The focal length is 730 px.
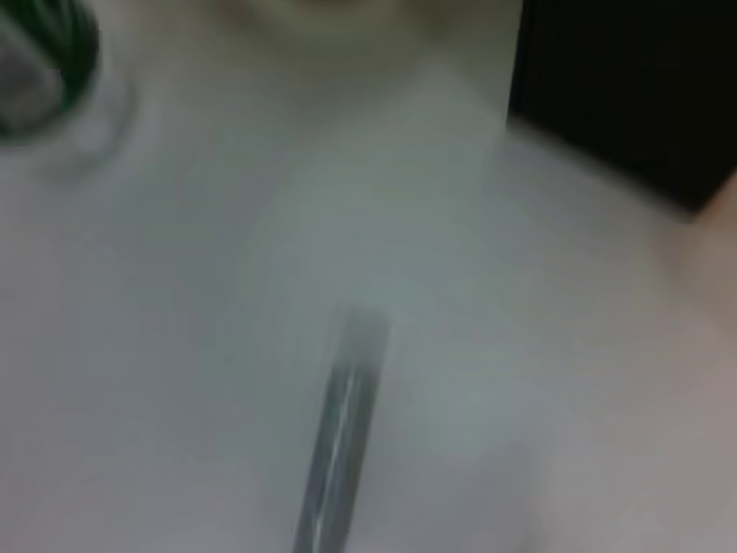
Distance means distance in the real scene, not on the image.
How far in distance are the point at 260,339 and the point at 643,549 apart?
0.136m

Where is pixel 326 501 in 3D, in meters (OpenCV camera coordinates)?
(-0.013, 0.070, 0.226)

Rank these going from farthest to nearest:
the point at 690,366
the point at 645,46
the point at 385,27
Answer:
the point at 385,27 → the point at 690,366 → the point at 645,46

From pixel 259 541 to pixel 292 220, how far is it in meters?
0.106

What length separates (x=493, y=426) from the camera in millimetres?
232

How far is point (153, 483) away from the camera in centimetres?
24.1

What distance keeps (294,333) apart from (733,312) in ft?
0.462

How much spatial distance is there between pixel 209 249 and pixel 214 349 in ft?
0.115

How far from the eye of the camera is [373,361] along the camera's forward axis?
24.1 centimetres

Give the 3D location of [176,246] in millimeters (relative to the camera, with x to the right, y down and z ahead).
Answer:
(-67, -11, 259)

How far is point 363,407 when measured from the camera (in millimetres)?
237

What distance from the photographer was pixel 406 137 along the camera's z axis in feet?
0.842

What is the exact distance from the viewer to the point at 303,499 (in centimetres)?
22.9

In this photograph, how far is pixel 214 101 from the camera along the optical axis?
269 mm

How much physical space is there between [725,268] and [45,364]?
22.8cm

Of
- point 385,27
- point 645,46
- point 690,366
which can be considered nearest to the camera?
point 645,46

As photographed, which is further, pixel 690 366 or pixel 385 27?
pixel 385 27

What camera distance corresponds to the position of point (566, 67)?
0.703 feet

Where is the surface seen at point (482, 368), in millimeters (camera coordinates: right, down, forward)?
(37, 30, 237)

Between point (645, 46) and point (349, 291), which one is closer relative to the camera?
point (645, 46)

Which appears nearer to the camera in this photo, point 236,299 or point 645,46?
point 645,46

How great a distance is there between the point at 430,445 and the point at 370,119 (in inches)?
4.50

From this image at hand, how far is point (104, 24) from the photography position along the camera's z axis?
281 millimetres
